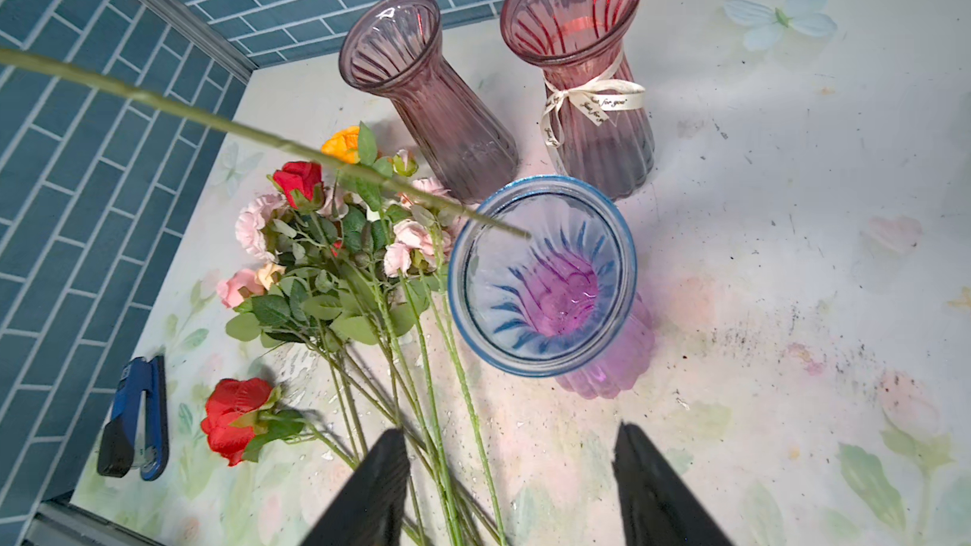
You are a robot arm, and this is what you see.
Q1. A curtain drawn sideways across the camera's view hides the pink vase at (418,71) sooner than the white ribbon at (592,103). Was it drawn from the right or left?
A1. left

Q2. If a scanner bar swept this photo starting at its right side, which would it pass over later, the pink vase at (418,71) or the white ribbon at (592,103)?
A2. the pink vase

